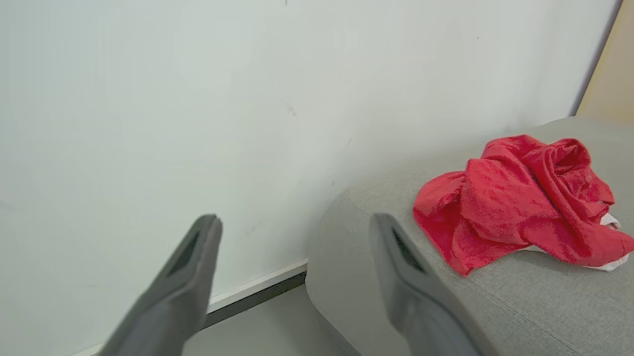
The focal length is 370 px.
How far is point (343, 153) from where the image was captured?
0.786 meters

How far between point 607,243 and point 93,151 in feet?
2.079

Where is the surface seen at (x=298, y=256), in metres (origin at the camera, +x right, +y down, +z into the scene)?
(-0.043, 0.181, 0.832)

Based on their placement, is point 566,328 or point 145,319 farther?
point 566,328

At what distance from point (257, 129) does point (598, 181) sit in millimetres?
483

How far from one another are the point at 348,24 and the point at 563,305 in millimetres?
524

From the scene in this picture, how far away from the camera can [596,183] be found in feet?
1.561

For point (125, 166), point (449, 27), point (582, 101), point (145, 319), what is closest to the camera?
point (145, 319)

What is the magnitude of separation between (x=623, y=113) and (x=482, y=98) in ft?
1.956

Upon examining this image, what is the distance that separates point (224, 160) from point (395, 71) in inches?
16.23

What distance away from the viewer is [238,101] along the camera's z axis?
57.2 cm

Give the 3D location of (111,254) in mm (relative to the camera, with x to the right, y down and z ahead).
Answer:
(-319, 119, 531)

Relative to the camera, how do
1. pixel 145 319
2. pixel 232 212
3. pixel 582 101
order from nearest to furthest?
1. pixel 145 319
2. pixel 232 212
3. pixel 582 101

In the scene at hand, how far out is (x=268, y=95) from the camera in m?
0.607

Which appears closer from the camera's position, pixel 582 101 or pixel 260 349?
pixel 260 349

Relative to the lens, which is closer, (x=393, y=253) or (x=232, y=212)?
(x=393, y=253)

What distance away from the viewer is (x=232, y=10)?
509 mm

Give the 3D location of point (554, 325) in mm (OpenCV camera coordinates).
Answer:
(256, 159, 400)

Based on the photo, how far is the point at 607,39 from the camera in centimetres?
131.7

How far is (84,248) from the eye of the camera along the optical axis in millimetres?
499

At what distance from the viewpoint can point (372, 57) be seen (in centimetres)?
72.5

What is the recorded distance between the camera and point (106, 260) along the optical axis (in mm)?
529

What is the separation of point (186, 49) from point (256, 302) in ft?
1.801
